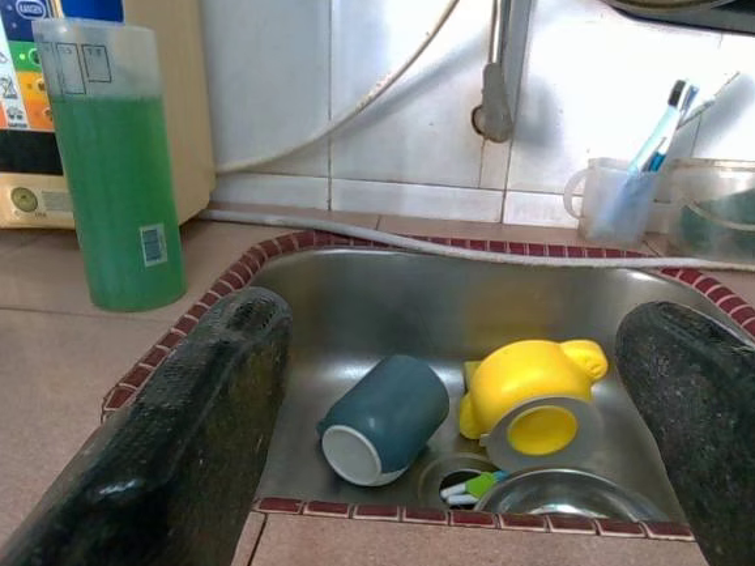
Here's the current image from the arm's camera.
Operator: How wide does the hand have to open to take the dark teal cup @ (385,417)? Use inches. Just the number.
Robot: 3.1
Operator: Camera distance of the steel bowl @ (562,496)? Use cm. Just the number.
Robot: 39.1
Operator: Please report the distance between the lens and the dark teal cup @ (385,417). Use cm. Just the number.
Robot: 40.6
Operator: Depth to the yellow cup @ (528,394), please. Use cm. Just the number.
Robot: 42.3
